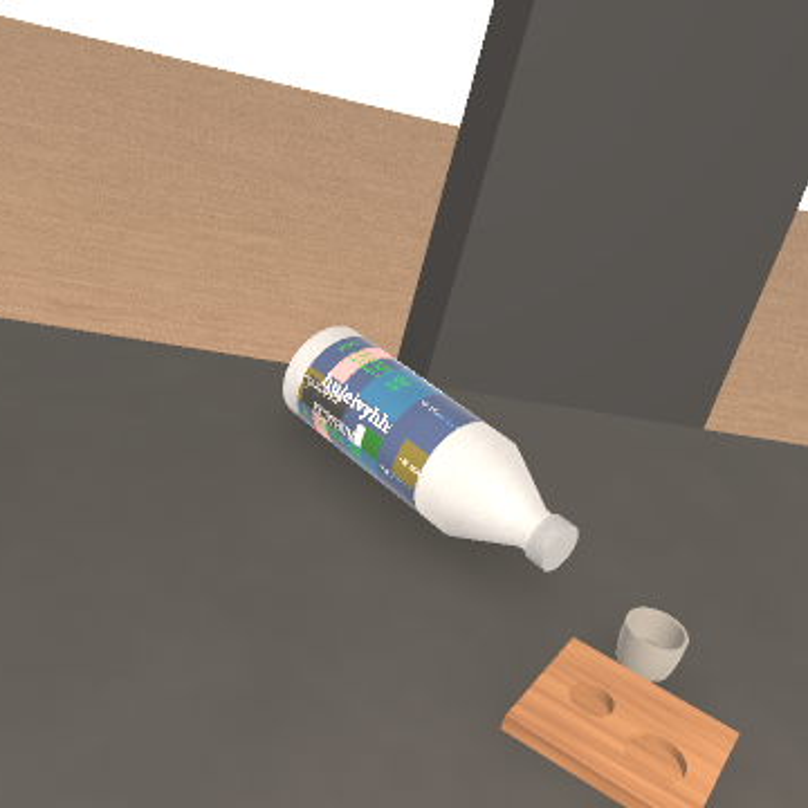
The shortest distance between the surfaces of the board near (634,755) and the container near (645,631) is 8 mm.
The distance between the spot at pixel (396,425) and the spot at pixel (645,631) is 185 mm.
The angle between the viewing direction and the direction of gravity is 63°.
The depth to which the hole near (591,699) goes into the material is 7 mm.
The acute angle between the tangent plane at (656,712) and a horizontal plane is 0°.
